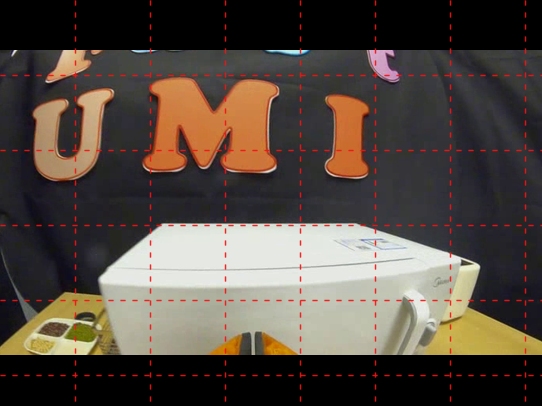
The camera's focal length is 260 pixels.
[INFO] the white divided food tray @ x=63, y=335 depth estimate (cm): 31.4
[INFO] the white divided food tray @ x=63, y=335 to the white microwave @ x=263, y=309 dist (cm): 47.8
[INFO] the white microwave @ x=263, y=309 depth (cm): 20.1
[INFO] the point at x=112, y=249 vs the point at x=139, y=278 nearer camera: point at x=139, y=278
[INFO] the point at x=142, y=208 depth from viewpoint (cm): 65.5
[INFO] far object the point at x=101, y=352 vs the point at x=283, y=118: point at x=283, y=118
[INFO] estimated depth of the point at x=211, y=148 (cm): 68.4
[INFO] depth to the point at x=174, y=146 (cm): 65.6
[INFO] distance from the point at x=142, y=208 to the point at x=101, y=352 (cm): 45.6
